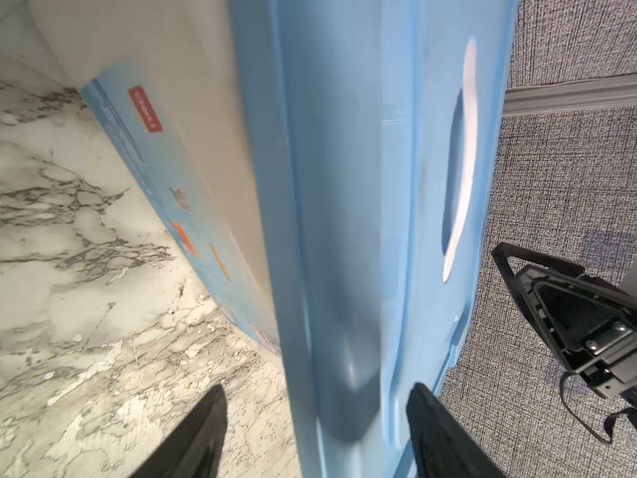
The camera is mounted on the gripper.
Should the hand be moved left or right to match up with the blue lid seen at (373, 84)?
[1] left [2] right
[2] right
